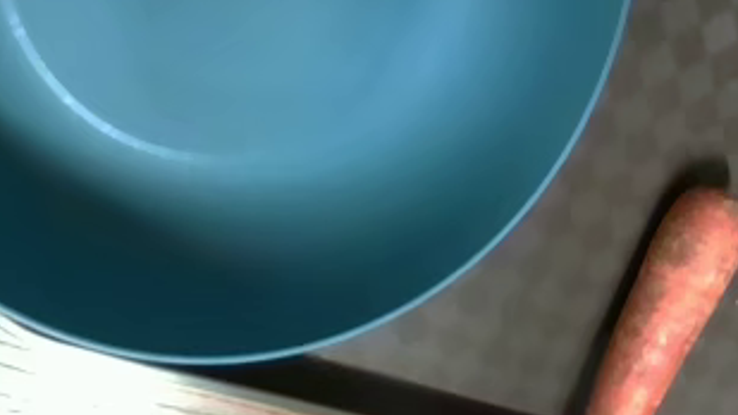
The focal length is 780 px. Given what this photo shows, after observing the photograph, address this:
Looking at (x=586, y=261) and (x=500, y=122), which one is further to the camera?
(x=586, y=261)

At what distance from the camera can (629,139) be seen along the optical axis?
277 mm

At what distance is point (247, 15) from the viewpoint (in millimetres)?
223

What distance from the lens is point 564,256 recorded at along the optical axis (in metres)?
0.285

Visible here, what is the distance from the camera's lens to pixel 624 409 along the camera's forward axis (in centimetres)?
27.9

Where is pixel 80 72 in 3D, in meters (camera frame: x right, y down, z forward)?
(-0.080, -0.037, 0.211)

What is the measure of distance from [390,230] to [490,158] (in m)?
0.036

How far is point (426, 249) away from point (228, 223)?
59mm

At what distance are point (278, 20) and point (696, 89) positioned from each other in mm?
149

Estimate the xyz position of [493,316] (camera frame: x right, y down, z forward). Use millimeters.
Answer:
(44, 40, 285)

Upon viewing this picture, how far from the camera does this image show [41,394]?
0.818 ft

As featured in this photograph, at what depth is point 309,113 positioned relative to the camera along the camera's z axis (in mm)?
236

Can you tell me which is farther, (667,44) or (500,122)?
(667,44)

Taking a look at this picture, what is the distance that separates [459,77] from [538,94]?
0.96 inches

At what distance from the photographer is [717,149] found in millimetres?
289

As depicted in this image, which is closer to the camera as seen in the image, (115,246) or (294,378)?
(115,246)

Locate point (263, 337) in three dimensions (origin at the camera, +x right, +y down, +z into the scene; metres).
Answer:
(-0.029, 0.035, 0.208)

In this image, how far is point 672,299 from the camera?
10.75 inches

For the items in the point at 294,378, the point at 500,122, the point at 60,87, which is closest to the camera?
the point at 60,87

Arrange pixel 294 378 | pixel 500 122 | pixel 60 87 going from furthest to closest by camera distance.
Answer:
pixel 294 378 → pixel 500 122 → pixel 60 87

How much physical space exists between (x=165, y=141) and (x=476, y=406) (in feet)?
0.508

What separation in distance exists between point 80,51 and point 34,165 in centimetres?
3.4

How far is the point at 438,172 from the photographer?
9.19 inches
